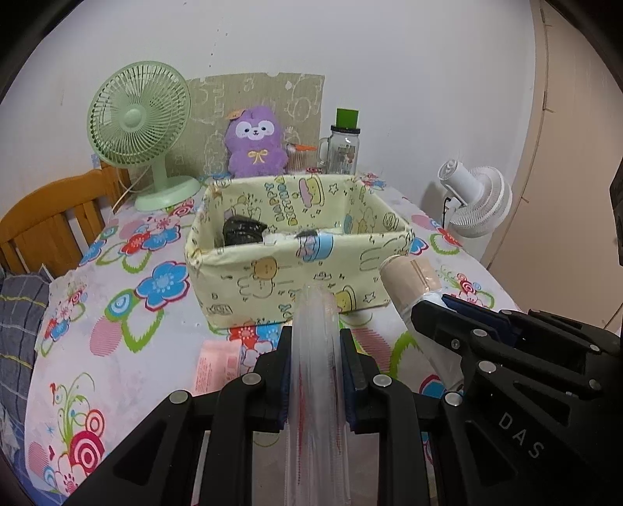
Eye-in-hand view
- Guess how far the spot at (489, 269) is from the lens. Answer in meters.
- 1.126 meters
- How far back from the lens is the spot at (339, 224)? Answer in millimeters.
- 344 millimeters
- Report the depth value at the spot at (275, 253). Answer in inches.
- 6.8 inches
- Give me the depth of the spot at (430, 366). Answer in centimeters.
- 20.5 centimeters
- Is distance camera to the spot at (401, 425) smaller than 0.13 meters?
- yes
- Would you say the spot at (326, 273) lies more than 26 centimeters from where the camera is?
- no
